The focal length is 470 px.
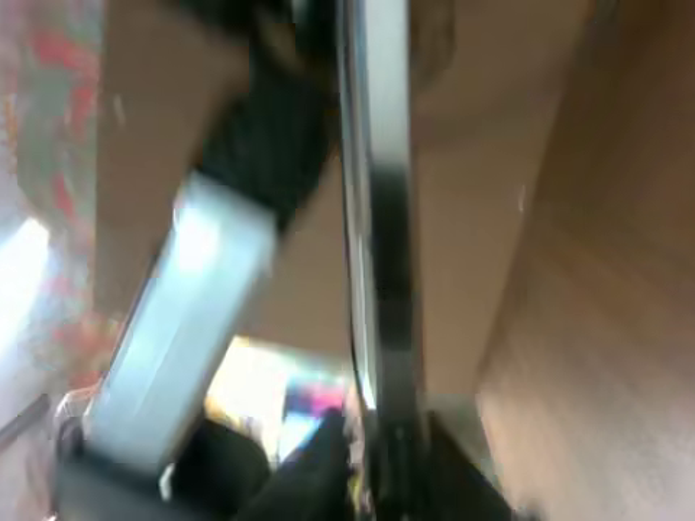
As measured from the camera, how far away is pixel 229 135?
0.740 feet

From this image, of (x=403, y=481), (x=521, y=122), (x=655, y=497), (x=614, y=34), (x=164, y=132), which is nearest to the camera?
(x=403, y=481)

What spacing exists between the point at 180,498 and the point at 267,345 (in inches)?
23.91

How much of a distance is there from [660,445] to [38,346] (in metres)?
2.67

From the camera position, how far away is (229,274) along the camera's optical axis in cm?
25.0

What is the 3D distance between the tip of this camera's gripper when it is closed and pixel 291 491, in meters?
0.04

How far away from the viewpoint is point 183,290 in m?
0.26

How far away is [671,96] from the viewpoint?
432mm

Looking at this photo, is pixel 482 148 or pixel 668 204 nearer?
pixel 668 204

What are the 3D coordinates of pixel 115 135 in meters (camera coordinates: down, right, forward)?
(-0.207, -0.382, 0.803)

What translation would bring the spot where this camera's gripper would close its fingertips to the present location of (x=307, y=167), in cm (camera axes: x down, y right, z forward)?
(-8.0, -2.6, 13.6)

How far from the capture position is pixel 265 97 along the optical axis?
8.58 inches

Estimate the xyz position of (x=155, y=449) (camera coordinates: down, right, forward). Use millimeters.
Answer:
(113, -114, 289)

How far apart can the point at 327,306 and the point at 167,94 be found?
0.44m

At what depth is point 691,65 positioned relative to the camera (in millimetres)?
410

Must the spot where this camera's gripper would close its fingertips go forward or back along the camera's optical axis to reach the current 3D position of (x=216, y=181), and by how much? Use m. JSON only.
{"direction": "forward", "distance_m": 0.139}

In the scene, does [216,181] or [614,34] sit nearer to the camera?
[216,181]

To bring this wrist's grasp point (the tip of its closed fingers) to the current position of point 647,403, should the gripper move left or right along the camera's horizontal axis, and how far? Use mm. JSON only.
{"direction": "right", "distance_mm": 252}

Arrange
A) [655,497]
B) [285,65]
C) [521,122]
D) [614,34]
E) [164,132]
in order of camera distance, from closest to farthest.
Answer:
[285,65]
[655,497]
[614,34]
[521,122]
[164,132]

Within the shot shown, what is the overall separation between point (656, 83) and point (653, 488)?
391mm

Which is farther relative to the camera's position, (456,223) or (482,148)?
(456,223)

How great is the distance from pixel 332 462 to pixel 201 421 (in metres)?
0.30

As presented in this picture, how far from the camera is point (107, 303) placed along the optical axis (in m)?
0.92

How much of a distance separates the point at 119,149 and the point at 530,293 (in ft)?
2.32

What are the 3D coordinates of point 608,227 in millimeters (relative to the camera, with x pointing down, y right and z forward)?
(-37, 293, 503)

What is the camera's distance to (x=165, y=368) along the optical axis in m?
0.27

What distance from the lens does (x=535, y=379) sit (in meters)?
0.62
